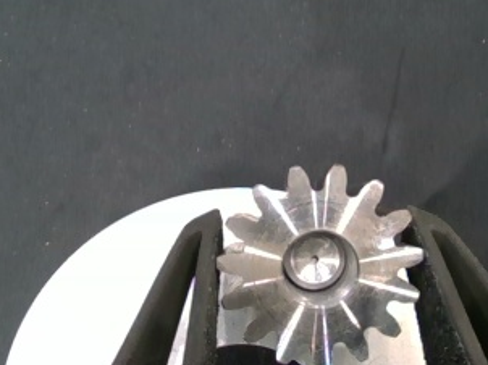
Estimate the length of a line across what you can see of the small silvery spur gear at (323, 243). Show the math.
Real span ≈ 3.9 cm
Endpoints: (304, 357), (337, 165)
Span in pixels = sqrt((337 - 304)^2 + (357 - 165)^2) = 195 px
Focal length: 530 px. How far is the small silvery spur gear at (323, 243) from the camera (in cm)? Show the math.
Depth = focal length * real span / span in pixels = 530 * 3.9 / 195 = 10.6 cm
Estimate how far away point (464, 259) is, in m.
0.100
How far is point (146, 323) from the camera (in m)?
0.087
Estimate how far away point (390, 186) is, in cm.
15.3
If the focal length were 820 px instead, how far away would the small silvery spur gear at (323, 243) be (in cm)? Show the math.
Depth = focal length * real span / span in pixels = 820 * 3.9 / 195 = 16.4 cm
